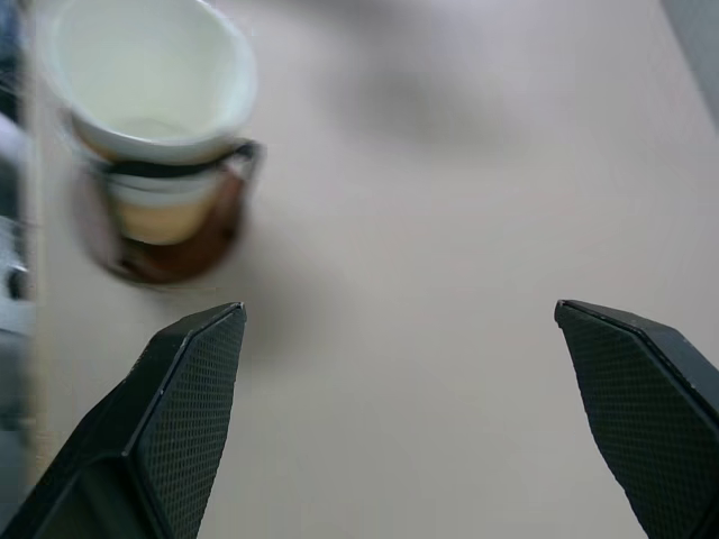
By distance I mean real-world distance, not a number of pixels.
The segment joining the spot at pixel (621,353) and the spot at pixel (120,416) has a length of 0.082 metres.
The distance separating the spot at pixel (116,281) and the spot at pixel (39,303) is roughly 0.042 metres.
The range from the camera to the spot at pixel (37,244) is 0.262 metres.
